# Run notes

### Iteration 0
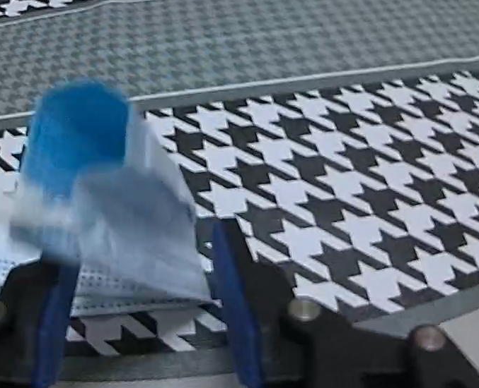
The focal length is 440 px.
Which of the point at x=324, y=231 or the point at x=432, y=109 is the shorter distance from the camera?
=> the point at x=324, y=231
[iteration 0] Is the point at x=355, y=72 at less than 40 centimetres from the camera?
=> yes

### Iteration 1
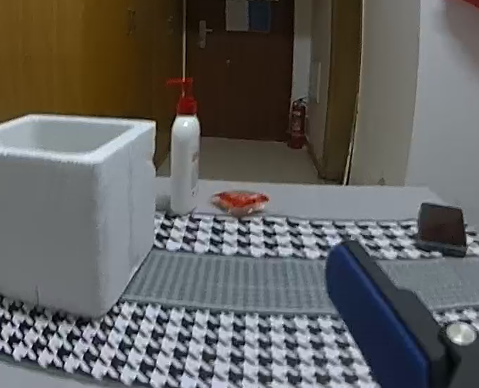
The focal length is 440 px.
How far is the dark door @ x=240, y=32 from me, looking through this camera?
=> around 389.8 centimetres
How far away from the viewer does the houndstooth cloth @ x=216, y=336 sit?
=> around 39.5 centimetres
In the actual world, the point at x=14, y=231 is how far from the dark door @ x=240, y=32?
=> around 386.5 centimetres
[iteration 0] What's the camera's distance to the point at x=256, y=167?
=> around 18.3 centimetres
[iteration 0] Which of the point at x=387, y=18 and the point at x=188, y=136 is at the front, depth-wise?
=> the point at x=188, y=136
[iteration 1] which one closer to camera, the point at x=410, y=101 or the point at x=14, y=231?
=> the point at x=14, y=231
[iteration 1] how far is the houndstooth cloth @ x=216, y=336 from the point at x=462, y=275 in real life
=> around 32.5 centimetres
